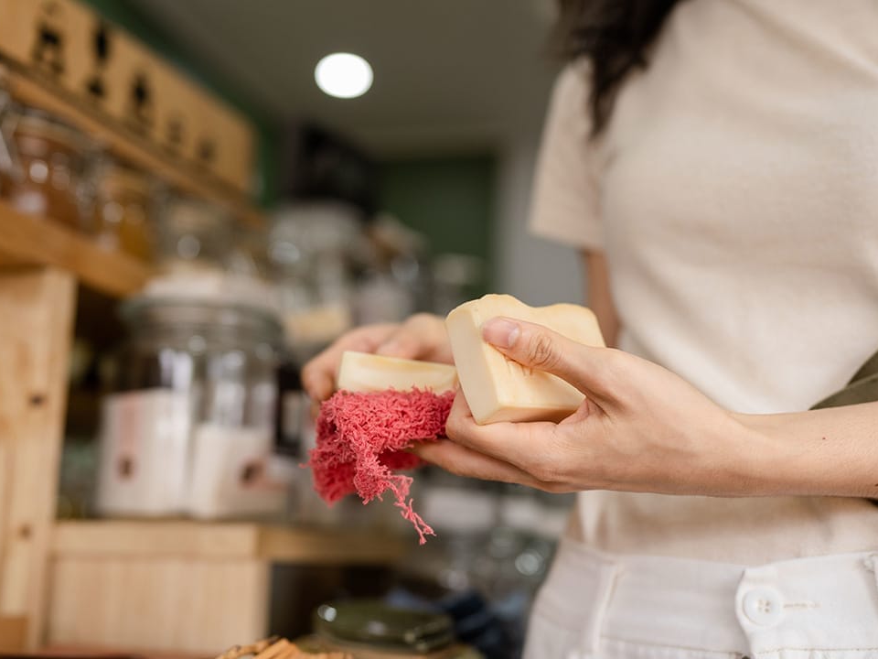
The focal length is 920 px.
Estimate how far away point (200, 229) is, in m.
1.502
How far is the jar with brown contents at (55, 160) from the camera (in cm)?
114.3
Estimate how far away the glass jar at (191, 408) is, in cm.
116.6
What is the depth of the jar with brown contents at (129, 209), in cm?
136.6
